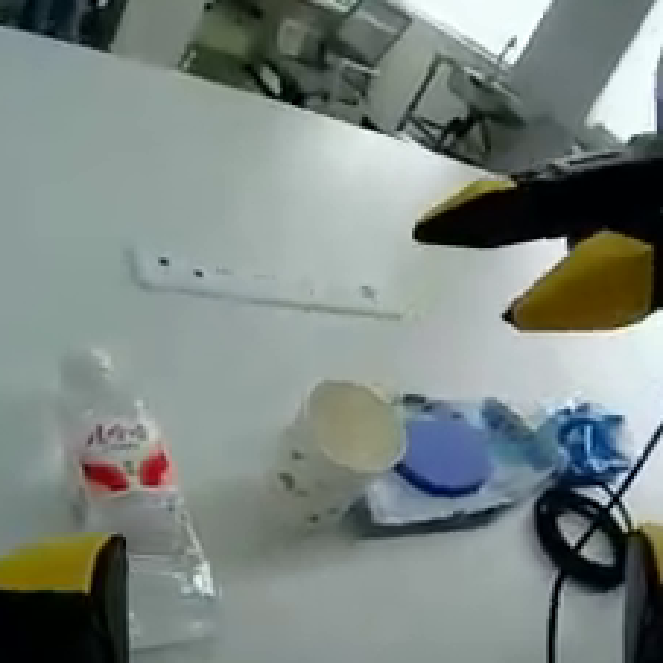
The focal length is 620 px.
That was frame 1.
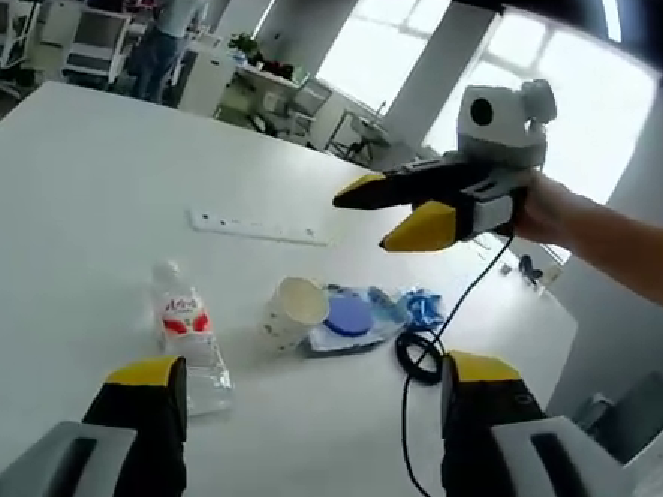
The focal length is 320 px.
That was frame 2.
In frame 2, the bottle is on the left.
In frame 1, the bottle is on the left.
